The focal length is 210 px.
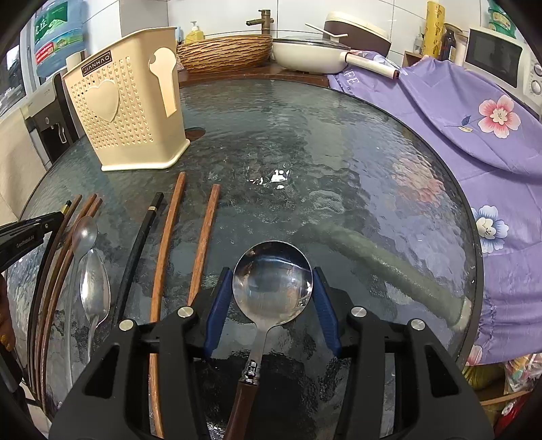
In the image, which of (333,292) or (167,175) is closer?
(333,292)

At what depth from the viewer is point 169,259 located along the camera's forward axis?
5.45 inches

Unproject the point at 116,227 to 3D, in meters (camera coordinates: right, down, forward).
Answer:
(-0.145, 0.009, 0.157)

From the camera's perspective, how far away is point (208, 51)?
1.679ft

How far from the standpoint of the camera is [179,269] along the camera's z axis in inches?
5.24

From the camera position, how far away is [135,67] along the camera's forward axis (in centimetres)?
11.8

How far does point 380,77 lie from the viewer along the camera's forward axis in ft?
1.55

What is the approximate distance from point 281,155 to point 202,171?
0.290 feet

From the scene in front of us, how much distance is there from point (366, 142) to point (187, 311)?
0.29 m

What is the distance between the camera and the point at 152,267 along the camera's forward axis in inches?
5.21

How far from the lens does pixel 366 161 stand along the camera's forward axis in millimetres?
226

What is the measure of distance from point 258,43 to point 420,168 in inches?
26.99

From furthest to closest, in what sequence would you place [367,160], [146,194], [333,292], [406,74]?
1. [406,74]
2. [367,160]
3. [146,194]
4. [333,292]

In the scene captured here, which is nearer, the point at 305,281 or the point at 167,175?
the point at 305,281

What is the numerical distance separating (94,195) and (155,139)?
0.341 feet

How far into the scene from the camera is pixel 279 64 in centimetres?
60.2

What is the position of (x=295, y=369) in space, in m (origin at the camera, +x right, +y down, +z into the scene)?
(0.014, 0.083, 0.093)

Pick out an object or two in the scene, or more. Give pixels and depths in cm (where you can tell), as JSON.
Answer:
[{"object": "black chopstick", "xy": [139, 250], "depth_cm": 13.9}, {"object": "cream perforated utensil holder", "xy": [129, 112], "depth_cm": 15.7}, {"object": "purple flowered cloth", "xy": [457, 112]}, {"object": "brown handle", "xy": [243, 405]}, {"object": "woven basket", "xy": [224, 51], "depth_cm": 52.1}]
